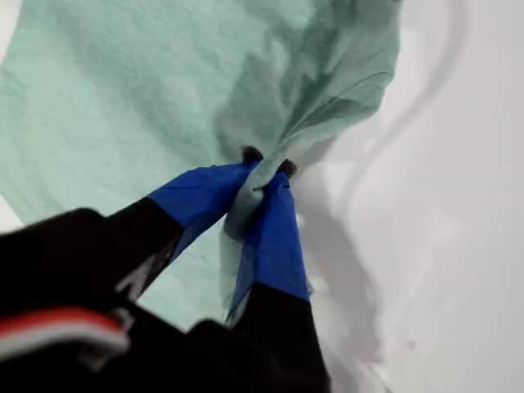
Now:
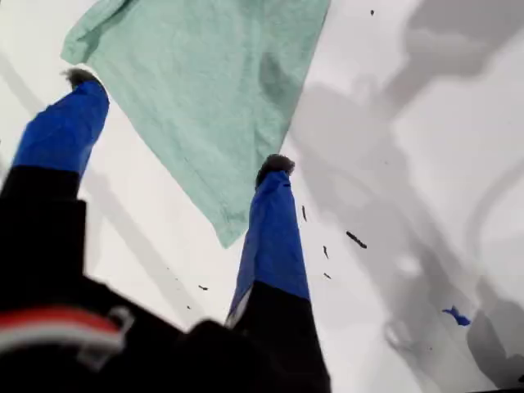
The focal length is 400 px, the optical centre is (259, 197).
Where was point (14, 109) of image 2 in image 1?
out of view
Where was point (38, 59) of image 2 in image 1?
out of view
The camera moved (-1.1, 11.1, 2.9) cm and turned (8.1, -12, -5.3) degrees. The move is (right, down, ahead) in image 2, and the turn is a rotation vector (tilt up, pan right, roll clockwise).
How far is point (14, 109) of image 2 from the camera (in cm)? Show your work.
In image 1: out of view, so can't triangulate
Depth: about 47.1 cm
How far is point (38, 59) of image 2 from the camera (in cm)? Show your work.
In image 1: out of view, so can't triangulate
Depth: about 42.5 cm
